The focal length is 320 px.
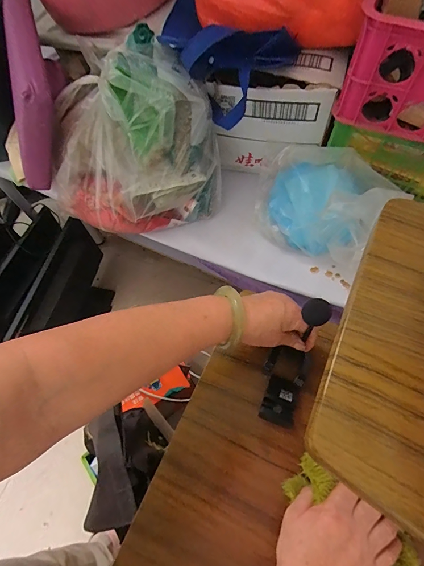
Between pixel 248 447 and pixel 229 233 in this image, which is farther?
pixel 229 233

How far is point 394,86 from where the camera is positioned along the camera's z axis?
512 mm

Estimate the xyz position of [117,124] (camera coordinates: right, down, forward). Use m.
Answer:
(-0.170, -0.286, 0.584)

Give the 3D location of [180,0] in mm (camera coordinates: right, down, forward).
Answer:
(-68, -609, 698)

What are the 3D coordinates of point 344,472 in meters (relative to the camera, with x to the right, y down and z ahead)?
(0.075, 0.108, 0.183)

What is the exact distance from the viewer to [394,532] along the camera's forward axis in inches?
13.02

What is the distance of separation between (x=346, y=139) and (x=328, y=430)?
1.979 ft

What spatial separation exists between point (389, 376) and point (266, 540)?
0.915 ft

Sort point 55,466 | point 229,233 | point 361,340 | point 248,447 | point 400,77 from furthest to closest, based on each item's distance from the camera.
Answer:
1. point 55,466
2. point 229,233
3. point 400,77
4. point 248,447
5. point 361,340

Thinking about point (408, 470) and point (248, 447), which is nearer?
point (408, 470)

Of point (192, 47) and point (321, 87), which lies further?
point (321, 87)

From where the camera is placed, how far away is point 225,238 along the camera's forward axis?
768 mm

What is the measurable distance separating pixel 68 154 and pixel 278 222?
1.467 feet

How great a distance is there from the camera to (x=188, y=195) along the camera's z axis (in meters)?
0.701

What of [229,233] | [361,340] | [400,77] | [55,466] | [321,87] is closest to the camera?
[361,340]

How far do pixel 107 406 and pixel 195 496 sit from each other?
7.51 inches

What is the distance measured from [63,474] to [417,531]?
3.809 feet

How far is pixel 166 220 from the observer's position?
2.409 feet

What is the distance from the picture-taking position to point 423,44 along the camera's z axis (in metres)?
0.453

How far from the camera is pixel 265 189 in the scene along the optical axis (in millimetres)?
765

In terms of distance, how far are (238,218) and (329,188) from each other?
216 mm

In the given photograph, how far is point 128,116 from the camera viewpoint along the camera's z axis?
1.845ft

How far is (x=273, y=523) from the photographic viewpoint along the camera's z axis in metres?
0.367
